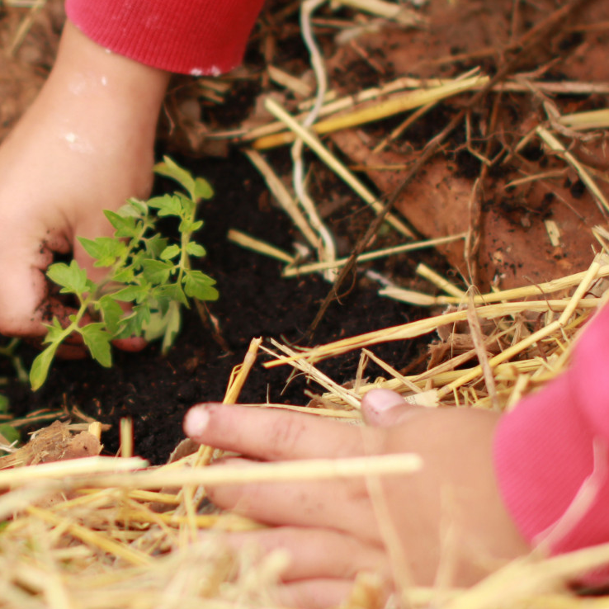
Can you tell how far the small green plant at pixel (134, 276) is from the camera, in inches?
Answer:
14.4
